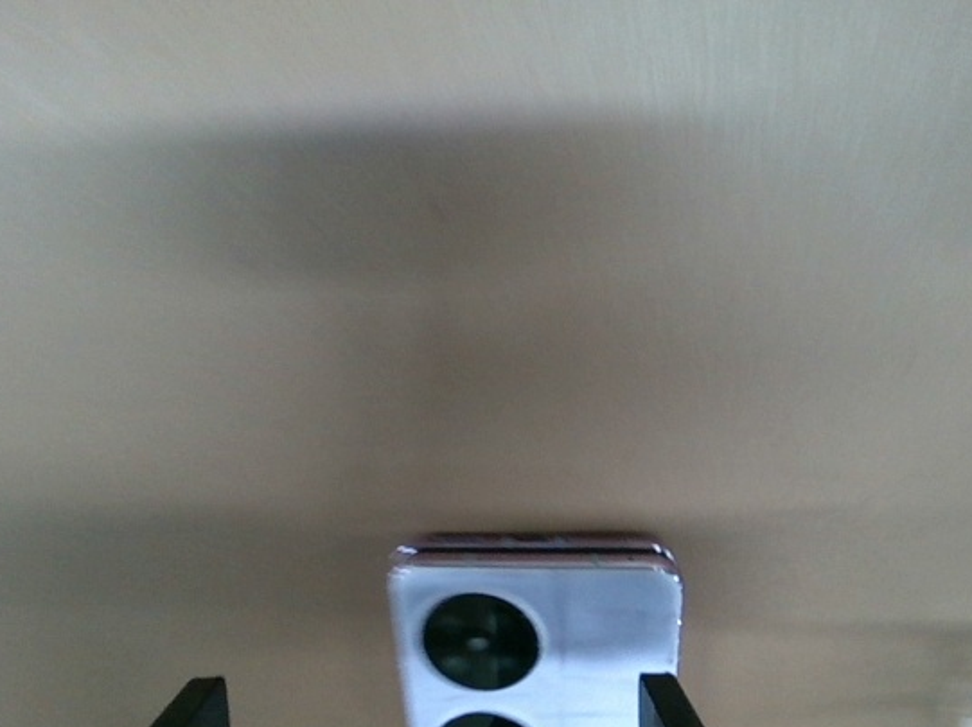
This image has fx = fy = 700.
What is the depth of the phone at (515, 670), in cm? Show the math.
Actual size ≈ 7.4 cm
Edge pixels: (401, 670), (676, 670)
Size in pixels = 676 − 401 = 275 px
Depth = focal length × actual size / size in pixels = 700 × 7.4 / 275 = 18.8 cm
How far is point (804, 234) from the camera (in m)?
0.148
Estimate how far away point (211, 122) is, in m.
0.153
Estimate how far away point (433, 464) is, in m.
0.181
